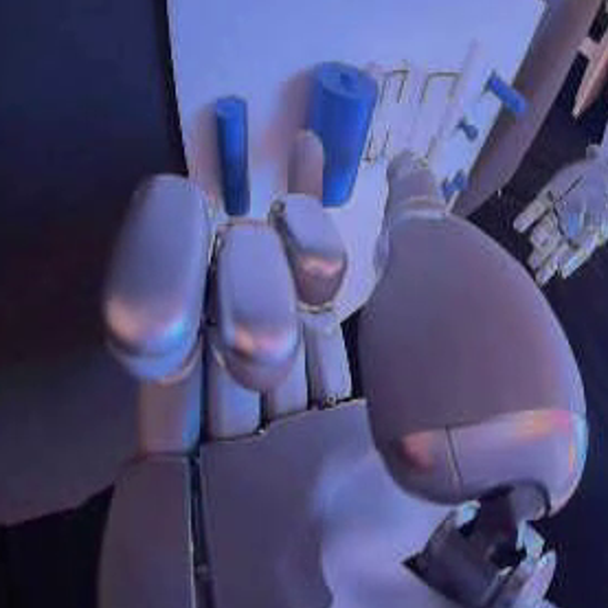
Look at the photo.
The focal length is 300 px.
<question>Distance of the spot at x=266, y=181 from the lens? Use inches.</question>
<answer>6.5 in</answer>
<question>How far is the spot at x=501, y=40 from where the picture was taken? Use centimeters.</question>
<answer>19.1 cm</answer>
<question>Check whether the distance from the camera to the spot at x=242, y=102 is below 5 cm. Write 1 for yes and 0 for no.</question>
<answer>0</answer>
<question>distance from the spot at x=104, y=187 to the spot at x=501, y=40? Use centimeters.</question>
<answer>33.1 cm</answer>
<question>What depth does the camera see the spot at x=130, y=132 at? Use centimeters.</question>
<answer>10.4 cm</answer>
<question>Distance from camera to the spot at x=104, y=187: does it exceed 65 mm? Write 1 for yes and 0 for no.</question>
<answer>1</answer>
